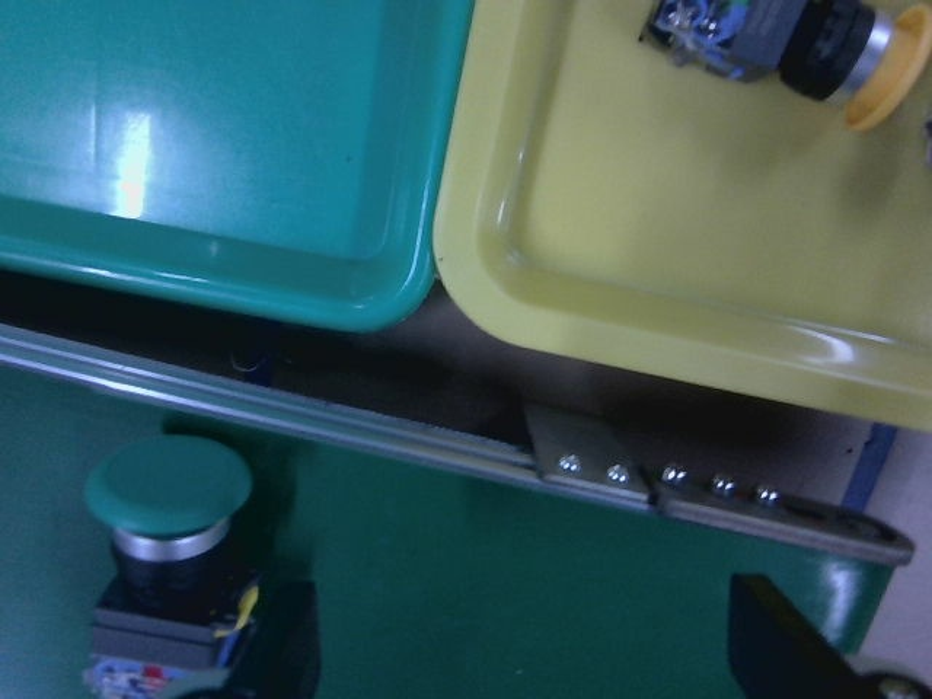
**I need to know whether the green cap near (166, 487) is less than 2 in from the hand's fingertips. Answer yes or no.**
No.

